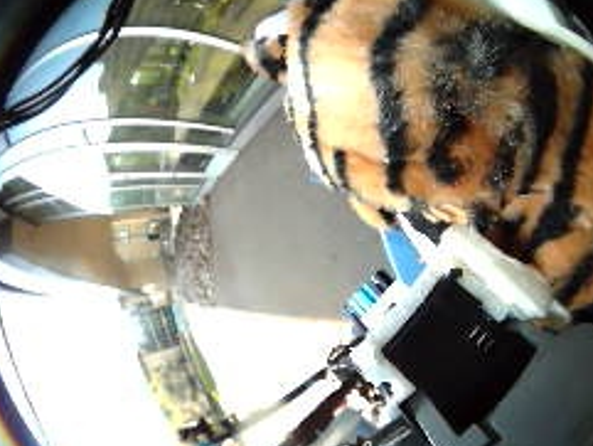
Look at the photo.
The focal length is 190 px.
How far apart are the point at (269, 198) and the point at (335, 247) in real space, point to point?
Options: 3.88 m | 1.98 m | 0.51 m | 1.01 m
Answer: 1.01 m
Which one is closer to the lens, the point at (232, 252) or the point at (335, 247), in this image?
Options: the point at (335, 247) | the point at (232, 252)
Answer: the point at (335, 247)
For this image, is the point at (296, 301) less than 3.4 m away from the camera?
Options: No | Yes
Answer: Yes
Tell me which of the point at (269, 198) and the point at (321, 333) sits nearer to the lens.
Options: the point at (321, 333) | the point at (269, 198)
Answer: the point at (321, 333)
